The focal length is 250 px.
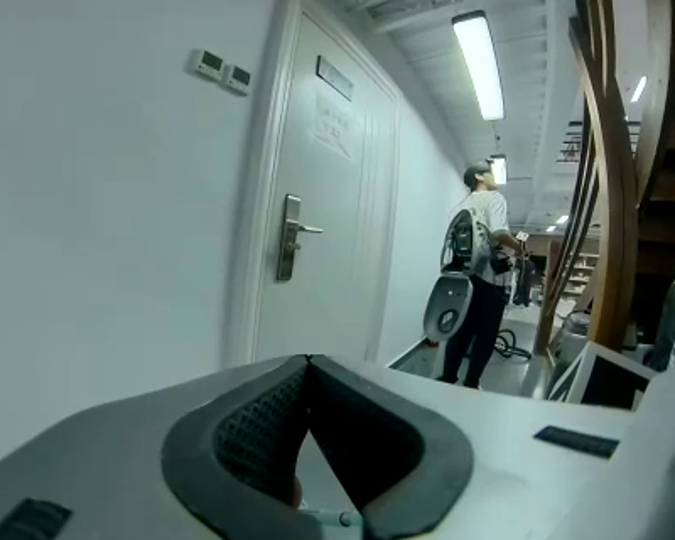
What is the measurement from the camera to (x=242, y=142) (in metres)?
0.799

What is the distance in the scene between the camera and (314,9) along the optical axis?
92.3 centimetres

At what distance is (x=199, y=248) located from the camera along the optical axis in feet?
2.459

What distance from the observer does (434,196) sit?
2.698 metres

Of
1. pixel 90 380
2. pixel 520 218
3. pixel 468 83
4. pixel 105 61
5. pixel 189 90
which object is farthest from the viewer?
pixel 520 218

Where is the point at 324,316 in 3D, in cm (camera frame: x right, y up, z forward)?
(-6.5, -24.7, 135.5)

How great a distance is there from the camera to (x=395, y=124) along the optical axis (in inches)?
68.68

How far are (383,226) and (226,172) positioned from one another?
120.4cm

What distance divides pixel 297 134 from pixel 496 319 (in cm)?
182.6

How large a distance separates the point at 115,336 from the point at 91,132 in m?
0.572

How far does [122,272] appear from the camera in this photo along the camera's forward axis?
22.22 inches

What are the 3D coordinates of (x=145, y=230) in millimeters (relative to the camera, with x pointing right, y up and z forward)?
(-542, 101, 600)

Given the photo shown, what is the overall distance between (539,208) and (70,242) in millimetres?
6416

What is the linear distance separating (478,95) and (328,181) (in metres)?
1.740

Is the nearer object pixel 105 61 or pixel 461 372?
pixel 105 61

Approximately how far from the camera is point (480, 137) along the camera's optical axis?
3.248 meters

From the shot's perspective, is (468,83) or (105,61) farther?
(468,83)

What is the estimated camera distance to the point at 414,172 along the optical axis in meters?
2.140

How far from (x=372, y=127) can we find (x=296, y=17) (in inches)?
31.73

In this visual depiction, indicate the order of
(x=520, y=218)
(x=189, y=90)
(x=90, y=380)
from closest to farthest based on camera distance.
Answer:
(x=90, y=380), (x=189, y=90), (x=520, y=218)

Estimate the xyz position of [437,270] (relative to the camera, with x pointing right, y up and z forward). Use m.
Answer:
(1.249, -0.026, 3.125)

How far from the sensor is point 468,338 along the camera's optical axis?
186.5cm

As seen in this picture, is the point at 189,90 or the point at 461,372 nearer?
the point at 189,90
